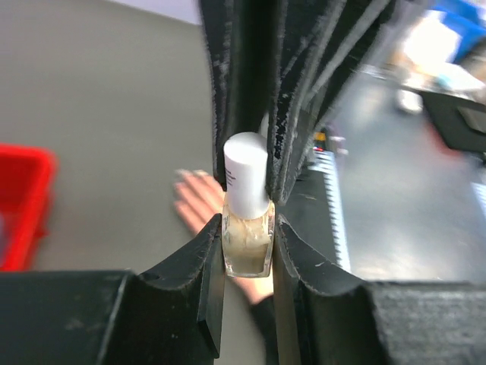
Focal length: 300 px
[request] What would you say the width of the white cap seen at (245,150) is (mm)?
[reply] 13 mm
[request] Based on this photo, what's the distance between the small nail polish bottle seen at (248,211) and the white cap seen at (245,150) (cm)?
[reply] 2.5 cm
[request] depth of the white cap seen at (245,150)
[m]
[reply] 0.095 m
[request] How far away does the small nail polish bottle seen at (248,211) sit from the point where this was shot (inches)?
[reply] 4.3 in
